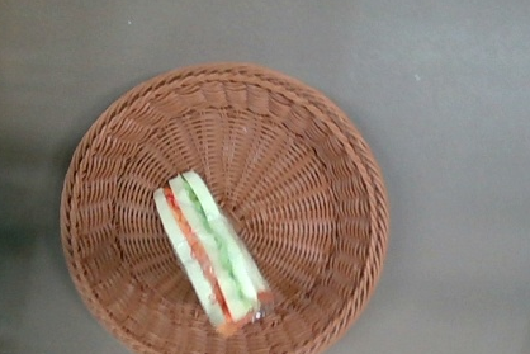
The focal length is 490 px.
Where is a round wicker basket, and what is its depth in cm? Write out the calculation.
Pixel: (330, 152)
Edges: (60, 220), (388, 220)
Size in pixels = 388 − 60 = 328 px
Real size ≈ 29.2 cm
Distance = focal length × real size / size in pixels = 490 × 29.2 / 328 = 43.6 cm
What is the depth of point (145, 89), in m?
0.410
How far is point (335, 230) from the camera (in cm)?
47.8
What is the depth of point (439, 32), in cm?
43.7
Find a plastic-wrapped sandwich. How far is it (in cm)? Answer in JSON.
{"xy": [211, 253], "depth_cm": 41.2}
